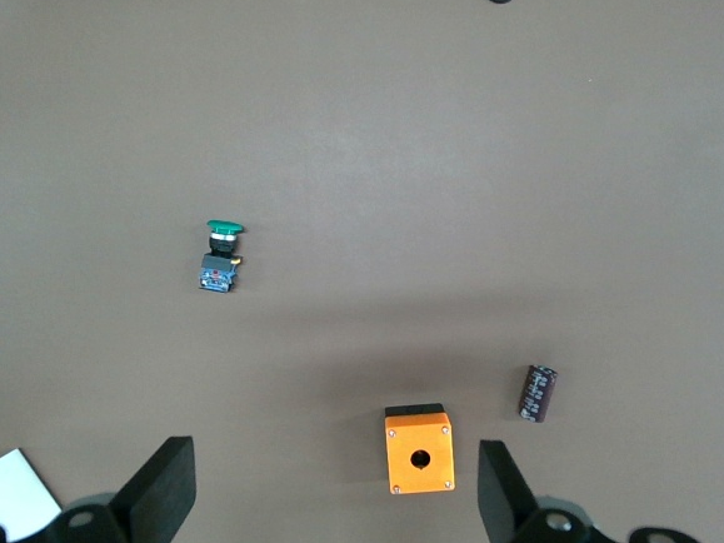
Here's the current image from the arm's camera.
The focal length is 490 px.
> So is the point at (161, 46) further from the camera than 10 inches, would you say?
Yes
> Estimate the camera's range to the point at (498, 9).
About 53.8 centimeters.
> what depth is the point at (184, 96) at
The point at (184, 96) sits about 55.7 centimeters away.
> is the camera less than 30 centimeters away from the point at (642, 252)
No
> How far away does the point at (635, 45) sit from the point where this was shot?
It's about 53.8 centimeters away.
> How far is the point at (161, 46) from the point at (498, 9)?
About 38.2 centimeters.
